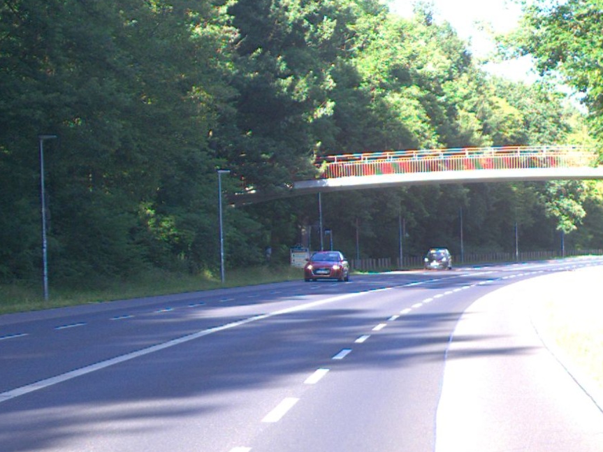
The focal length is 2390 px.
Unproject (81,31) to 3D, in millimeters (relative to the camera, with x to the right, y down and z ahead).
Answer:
(-6955, -6130, 76387)

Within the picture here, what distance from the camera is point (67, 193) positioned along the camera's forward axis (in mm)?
78440

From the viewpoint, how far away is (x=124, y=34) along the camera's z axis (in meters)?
80.0

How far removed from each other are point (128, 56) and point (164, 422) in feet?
196

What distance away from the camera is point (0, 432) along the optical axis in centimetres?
1955

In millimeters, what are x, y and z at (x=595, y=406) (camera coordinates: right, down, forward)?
(2792, 1705, 22621)

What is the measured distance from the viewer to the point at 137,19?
78726mm

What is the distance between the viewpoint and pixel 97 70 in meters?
78.4

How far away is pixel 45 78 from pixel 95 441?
5919 cm

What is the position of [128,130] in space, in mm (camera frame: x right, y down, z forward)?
(-5605, -3041, 77840)

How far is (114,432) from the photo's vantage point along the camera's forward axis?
19462mm

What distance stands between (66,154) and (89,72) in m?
4.75

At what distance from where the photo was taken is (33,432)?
760 inches

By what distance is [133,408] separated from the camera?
2210 cm

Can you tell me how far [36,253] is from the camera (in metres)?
79.5
